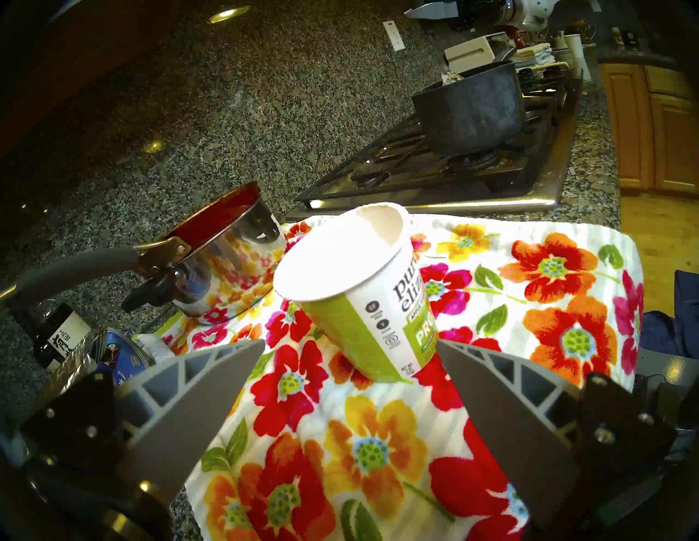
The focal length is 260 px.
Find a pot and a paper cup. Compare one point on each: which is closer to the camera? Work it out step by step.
Pot: pixel (469, 115), depth ≈ 30.1 cm
Paper cup: pixel (367, 239), depth ≈ 16.9 cm
Depths: 16.9 < 30.1
Answer: paper cup
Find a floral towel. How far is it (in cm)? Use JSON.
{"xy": [321, 451], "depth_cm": 15.1}
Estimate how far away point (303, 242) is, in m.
0.182
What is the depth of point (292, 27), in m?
0.588
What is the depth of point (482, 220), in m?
0.253
